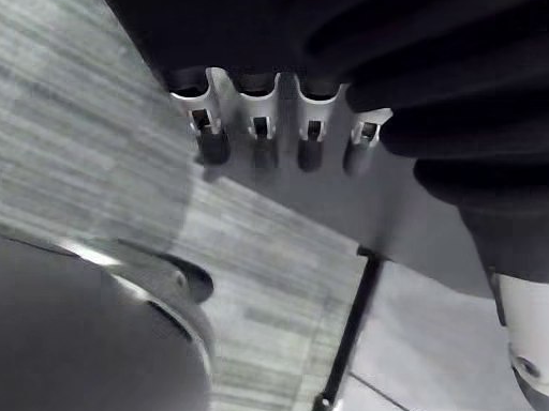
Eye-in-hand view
Q1. Tell me the depth offset from point 21,250 to point 8,11.
A1. 37.5 cm

Q2. Tell me the depth offset from point 211,62 to point 247,315.
A2. 54.7 cm

Q3. Tell me the depth offset from point 162,383 to point 282,346.
A3. 51.2 cm

Q4. please estimate depth for point 175,125
A4. 62.1 cm

Q5. How long would a straight line from point 247,315 to point 21,250 be?
A5. 52.5 cm

Q6. Estimate, in the real 3D scene, the distance from point 8,11 to point 282,346.
A6. 73.1 cm

